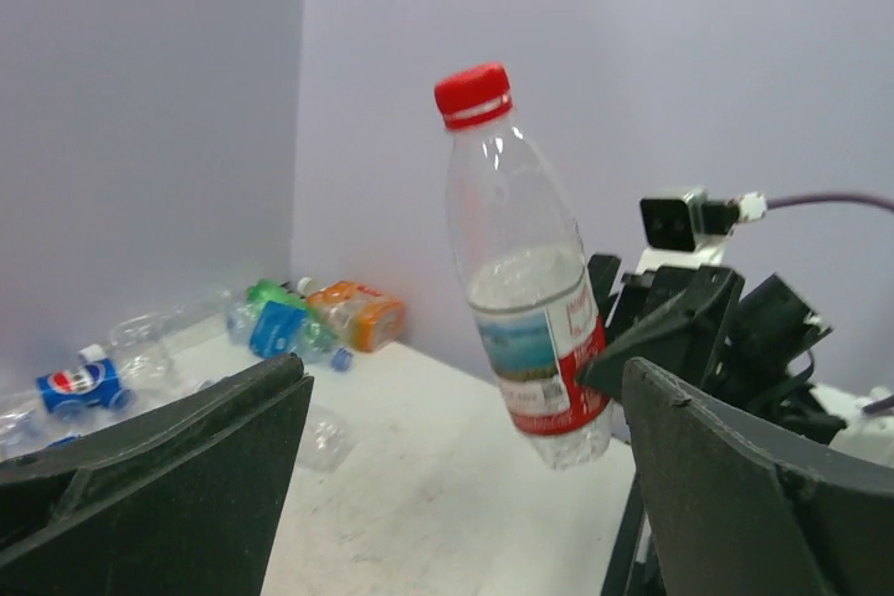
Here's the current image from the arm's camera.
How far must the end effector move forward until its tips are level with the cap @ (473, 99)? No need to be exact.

Approximately 14 cm.

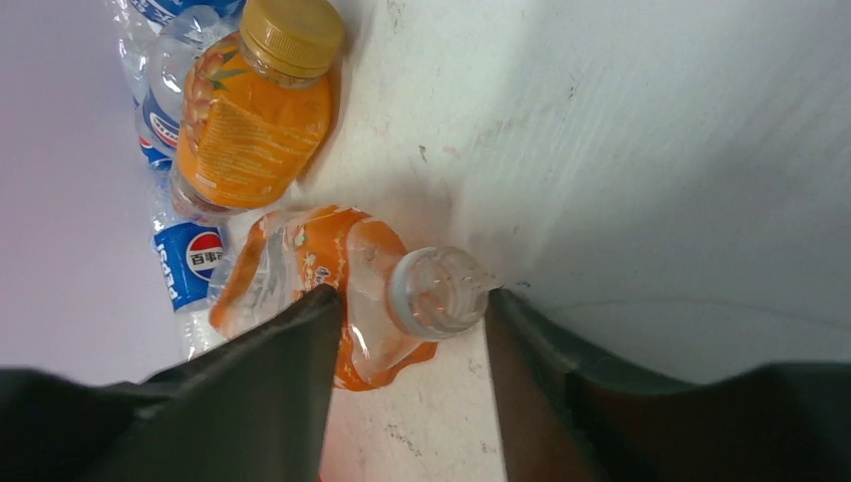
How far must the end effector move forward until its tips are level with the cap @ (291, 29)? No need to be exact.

Approximately 9 cm.

